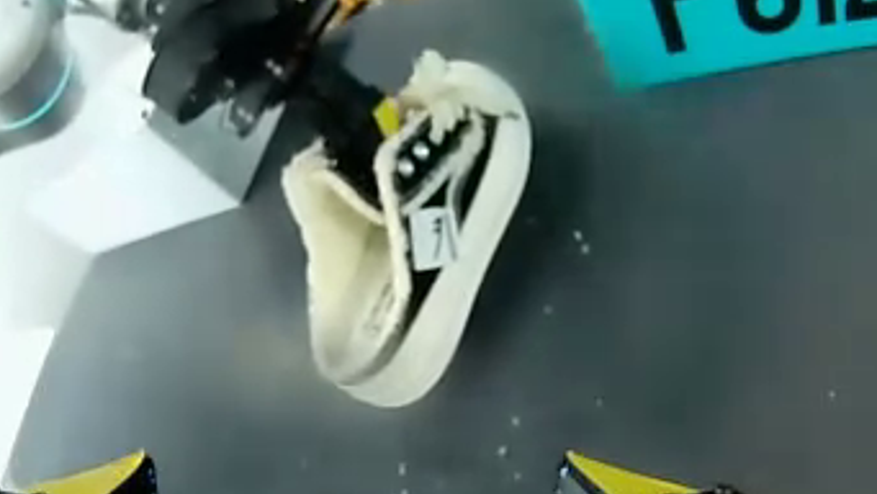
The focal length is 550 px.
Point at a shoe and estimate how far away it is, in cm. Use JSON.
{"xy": [397, 245], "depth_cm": 30.1}
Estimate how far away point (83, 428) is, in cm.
54.6
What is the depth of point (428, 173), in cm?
31.0
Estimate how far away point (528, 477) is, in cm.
25.5
